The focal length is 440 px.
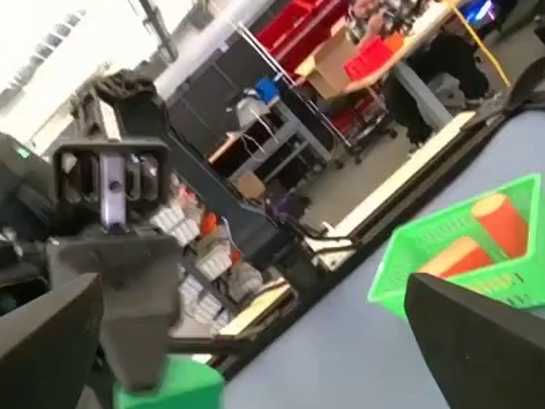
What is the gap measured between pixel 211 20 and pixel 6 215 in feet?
13.88

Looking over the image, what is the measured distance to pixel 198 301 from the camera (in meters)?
2.75

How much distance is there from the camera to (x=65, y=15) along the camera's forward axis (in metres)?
3.40

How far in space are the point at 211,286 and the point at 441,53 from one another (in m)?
2.04

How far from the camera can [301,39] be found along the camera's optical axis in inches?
156.64

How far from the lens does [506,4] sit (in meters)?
3.50

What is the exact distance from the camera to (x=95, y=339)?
0.308 feet

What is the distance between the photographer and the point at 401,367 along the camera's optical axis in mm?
414

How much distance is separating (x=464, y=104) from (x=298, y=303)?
266.4cm

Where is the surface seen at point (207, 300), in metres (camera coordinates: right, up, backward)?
(-0.427, -0.615, -2.746)

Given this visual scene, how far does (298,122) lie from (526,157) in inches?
146.14

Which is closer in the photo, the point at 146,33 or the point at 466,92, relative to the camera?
the point at 466,92

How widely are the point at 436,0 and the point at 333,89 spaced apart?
28.73 inches

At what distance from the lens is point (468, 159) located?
63.7cm

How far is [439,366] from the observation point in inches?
3.83

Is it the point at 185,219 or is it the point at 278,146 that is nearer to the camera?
the point at 185,219

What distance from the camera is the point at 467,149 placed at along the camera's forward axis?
645mm

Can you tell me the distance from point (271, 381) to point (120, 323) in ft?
1.45

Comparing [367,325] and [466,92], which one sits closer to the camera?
[367,325]

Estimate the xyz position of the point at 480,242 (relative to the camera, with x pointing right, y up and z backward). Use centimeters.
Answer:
(20.1, -3.7, -45.5)

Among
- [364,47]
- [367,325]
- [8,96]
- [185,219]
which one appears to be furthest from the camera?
[8,96]

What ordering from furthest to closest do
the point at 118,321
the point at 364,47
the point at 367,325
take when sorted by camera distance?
the point at 364,47 > the point at 367,325 > the point at 118,321

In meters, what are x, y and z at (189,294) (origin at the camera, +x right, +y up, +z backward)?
(-0.543, -0.584, -2.753)
